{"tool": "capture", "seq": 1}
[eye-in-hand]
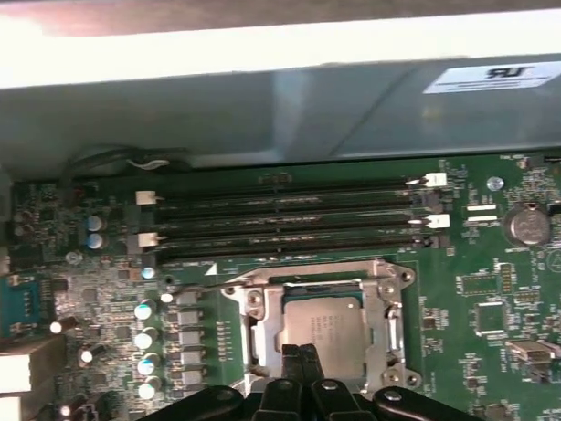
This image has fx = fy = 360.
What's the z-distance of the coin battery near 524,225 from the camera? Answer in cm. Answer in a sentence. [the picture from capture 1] The range from the camera to the coin battery near 524,225 is 19.0 centimeters.
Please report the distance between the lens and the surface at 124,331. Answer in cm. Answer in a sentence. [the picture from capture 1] From the lens, the surface at 124,331 is about 18.7 centimeters away.
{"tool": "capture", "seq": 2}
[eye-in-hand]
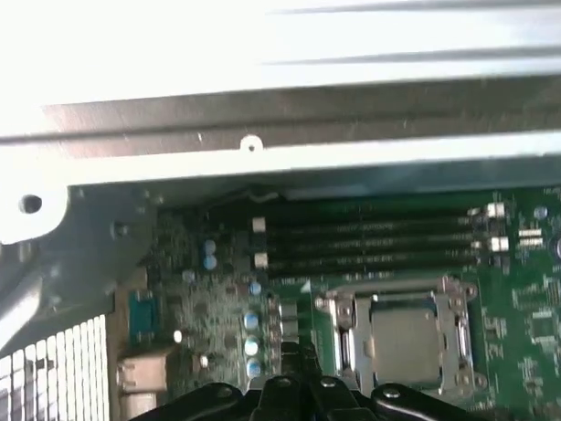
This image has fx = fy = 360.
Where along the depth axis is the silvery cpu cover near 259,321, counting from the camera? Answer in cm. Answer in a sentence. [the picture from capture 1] The silvery cpu cover near 259,321 lies at roughly 18.4 centimeters from the camera.
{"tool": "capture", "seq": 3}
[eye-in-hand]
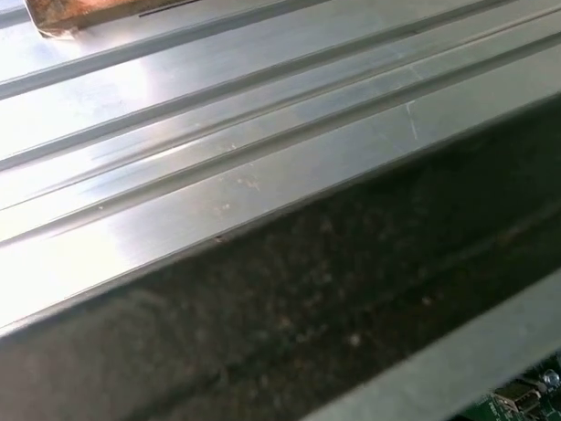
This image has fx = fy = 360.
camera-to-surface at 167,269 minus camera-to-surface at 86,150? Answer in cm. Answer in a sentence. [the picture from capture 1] The camera's distance to the surface at 167,269 is greater than its distance to the surface at 86,150 by 4.2 centimeters.
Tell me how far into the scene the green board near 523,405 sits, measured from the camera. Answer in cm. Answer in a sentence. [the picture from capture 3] The green board near 523,405 sits 16.7 centimeters from the camera.
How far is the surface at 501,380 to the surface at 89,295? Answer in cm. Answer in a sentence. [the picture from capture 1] The actual distance between the surface at 501,380 and the surface at 89,295 is close to 22.6 centimeters.
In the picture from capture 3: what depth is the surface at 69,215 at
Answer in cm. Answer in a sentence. Measured from the camera, the surface at 69,215 is 18.6 centimeters away.
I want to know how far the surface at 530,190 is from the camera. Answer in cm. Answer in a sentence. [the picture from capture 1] The surface at 530,190 is at a depth of 19.6 centimeters.
